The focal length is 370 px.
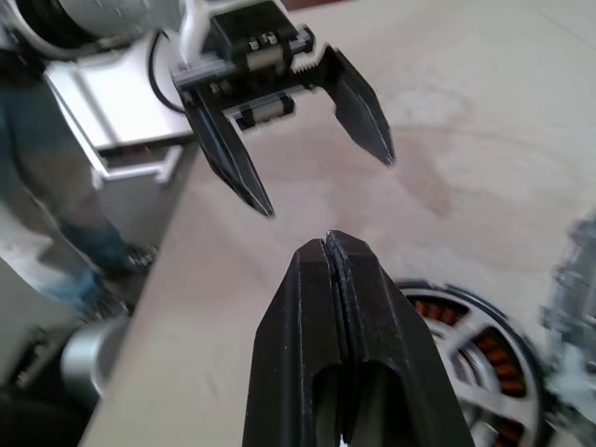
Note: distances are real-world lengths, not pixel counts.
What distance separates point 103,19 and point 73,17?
0.023m

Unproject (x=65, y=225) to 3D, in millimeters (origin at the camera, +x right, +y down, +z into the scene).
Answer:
(-617, 8, 988)

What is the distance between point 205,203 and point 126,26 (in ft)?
0.437

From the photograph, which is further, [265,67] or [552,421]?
[265,67]

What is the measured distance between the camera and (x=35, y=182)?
865mm

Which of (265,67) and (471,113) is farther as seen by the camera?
(471,113)

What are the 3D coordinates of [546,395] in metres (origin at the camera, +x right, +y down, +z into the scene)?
(0.092, 0.063, 0.133)

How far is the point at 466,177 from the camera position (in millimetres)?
246

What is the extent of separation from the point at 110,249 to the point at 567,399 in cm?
125.2

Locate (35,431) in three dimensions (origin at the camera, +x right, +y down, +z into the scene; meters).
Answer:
(-0.195, 0.158, 0.276)

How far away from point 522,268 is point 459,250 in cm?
3.2

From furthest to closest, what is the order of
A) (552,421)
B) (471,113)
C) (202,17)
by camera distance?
(471,113) > (202,17) > (552,421)

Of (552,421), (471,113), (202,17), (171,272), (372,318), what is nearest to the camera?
(372,318)

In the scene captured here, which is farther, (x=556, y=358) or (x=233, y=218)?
(x=233, y=218)

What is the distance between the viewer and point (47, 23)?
10.34 inches

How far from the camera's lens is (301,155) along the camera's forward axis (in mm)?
298

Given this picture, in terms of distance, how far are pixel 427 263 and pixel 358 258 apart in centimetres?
14.3

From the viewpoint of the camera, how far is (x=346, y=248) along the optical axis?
0.271ft

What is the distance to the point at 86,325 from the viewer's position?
0.358 meters

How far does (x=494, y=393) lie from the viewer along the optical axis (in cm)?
13.9

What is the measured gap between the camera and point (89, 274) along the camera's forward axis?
1068 mm

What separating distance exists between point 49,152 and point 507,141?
0.972 metres

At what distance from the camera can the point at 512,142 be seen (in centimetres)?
26.2
